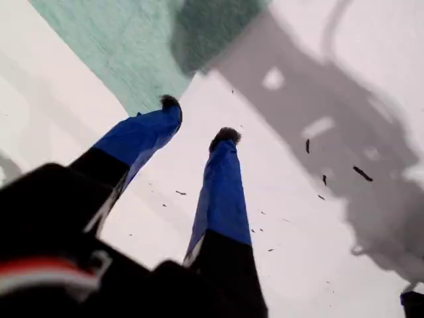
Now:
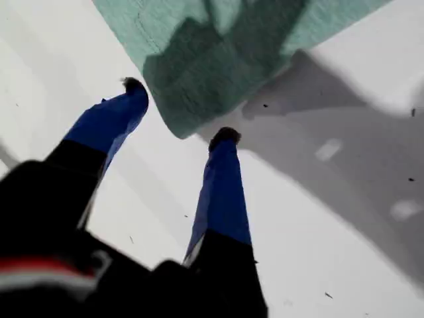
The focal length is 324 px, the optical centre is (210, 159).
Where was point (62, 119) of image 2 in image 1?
[51, 116]
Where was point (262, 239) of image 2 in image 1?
[191, 173]
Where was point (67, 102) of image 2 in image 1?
[54, 103]
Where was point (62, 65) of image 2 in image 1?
[51, 78]
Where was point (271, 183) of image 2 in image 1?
[188, 133]
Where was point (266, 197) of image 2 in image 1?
[188, 143]
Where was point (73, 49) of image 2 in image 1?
[59, 67]
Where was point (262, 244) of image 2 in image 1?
[192, 176]
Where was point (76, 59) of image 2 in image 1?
[61, 73]
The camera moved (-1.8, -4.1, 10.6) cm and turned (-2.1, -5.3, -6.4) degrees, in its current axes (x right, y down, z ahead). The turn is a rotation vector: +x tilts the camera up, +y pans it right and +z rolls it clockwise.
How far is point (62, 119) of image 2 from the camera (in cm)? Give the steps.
Match in image 1: (51, 116)
Lens distortion: small
With the camera's turn undone = (51, 116) rotated by (2.1, 5.3, 6.4) degrees = (92, 90)
Disparity in x = 92 - 62 = 30 px
Pixels from centre = 92 - 210 = -118 px
Depth = (focal length · move right - pixels from centre · move ahead) / disparity = (324 · (-1.8) - (-118) · 10.6) / 30 = (-583.2 - (-1250.8)) / 30 = 667.6 / 30 = 22.3 cm
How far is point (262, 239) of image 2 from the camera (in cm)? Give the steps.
Match in image 1: (191, 173)
Lens distortion: small
With the camera's turn undone = (191, 173) rotated by (2.1, 5.3, 6.4) degrees = (220, 161)
Disparity in y = 161 - 239 = -78 px
Pixels from centre = 161 - 159 = 2 px
Depth = (focal length · move down - pixels from centre · move ahead) / disparity = (324 · (-4.1) - 2 · 10.6) / (-78) = (-1328.4 - 21.2) / (-78) = -1349.6 / (-78) = 17.3 cm
